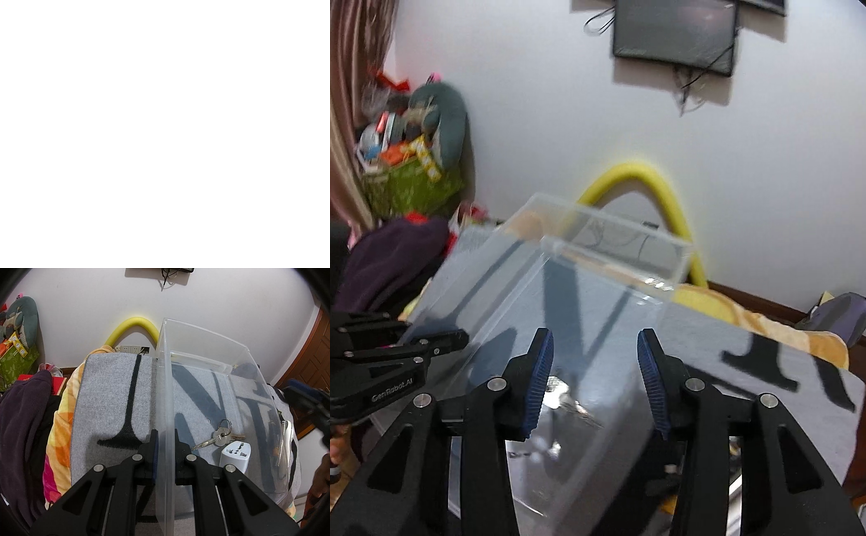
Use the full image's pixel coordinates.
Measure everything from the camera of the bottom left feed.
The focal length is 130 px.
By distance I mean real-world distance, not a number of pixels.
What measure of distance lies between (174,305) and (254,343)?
0.94 metres

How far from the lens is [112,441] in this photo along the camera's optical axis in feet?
0.42

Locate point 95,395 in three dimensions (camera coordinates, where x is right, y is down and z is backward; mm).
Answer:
(-93, -8, -152)

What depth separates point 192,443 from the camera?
154 mm

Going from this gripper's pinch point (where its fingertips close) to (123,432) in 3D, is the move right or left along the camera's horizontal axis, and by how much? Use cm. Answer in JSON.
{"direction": "left", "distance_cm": 4.8}

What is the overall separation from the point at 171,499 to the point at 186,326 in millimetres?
199

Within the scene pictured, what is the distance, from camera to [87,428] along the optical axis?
0.13 metres

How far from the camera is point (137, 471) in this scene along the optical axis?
0.225 ft

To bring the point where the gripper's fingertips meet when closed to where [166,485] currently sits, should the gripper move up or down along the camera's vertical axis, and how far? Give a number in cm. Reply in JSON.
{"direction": "down", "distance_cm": 1.9}

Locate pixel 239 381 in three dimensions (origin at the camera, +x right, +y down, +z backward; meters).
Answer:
(0.137, -0.036, -0.202)

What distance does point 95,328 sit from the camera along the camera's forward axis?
2.459ft

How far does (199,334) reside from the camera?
6.74 inches

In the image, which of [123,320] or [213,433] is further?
[123,320]

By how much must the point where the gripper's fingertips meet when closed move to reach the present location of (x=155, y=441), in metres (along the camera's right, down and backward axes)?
(-0.008, -0.001, 0.030)

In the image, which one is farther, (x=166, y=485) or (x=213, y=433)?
(x=213, y=433)

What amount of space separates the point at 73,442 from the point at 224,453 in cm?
18.6

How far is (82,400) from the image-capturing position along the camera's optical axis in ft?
0.48

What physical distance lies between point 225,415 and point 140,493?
0.551ft

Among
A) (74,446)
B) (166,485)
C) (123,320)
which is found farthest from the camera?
(123,320)

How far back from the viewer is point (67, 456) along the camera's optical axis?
0.600 ft

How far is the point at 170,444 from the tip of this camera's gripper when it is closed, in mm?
47

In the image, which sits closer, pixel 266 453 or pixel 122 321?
pixel 266 453

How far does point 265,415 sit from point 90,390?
25.1cm

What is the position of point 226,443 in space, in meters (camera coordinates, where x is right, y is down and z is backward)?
(0.087, 0.061, -0.159)

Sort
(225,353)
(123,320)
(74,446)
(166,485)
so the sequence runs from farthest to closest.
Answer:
(123,320)
(225,353)
(74,446)
(166,485)

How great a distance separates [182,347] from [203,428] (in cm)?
13.2

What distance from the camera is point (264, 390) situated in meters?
0.14
